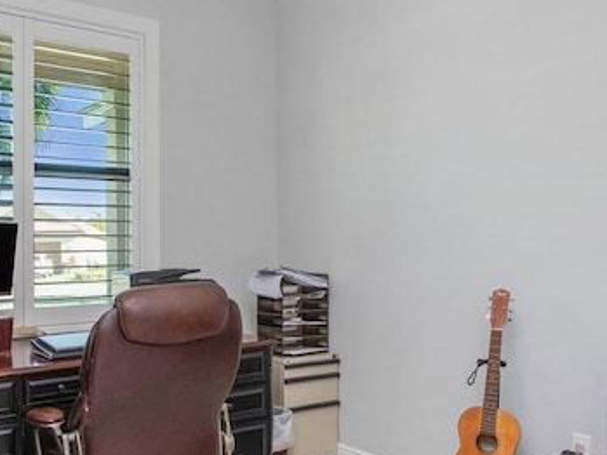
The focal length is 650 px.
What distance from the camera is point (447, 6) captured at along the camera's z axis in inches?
119

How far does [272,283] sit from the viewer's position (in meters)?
3.48

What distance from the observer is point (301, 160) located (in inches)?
152

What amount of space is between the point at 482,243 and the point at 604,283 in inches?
22.4

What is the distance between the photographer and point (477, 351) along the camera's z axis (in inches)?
111

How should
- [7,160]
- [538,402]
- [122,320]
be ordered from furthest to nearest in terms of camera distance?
1. [7,160]
2. [538,402]
3. [122,320]

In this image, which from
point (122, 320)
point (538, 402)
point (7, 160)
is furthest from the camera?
point (7, 160)

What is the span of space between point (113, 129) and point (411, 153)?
1571mm

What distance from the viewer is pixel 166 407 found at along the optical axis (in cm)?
214

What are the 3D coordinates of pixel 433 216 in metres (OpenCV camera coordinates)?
(0.62, -0.05, 3.06)

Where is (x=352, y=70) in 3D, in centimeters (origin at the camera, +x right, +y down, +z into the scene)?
(26, -85, 352)

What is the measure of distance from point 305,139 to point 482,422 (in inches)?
77.6

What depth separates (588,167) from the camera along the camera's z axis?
246 centimetres

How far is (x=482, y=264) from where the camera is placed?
2.83 meters

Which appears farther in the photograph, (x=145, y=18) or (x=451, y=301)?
(x=145, y=18)

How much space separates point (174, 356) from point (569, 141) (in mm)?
1699

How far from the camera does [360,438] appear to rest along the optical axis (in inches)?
134

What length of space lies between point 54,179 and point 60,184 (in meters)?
0.04

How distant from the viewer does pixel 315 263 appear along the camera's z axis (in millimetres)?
3733

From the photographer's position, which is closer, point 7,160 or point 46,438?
point 46,438

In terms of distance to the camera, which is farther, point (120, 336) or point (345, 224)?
point (345, 224)

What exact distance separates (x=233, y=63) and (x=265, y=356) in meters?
1.84

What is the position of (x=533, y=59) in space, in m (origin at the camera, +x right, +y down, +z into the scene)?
(0.94, -0.68, 2.66)
